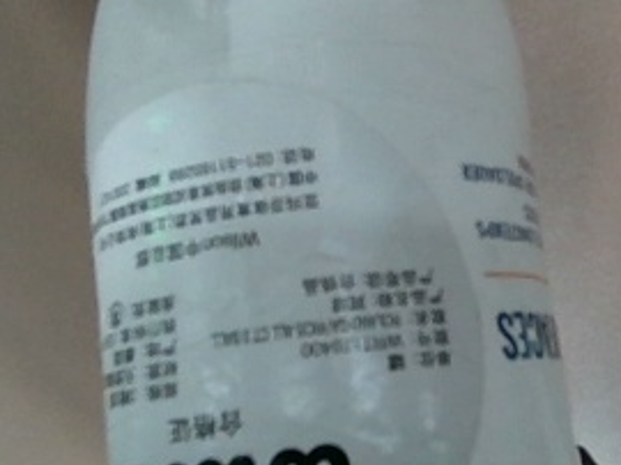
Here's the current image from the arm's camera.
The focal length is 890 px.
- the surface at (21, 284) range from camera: 302 millimetres
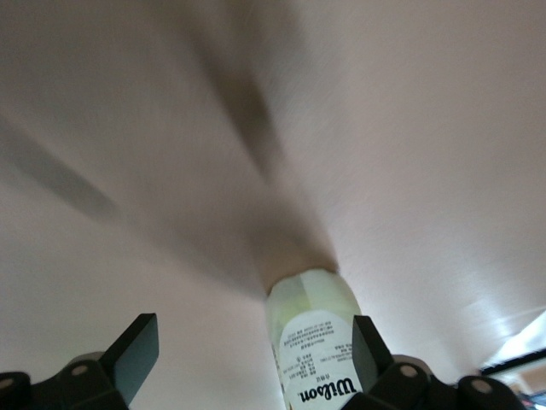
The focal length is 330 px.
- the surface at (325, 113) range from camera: 150 millimetres
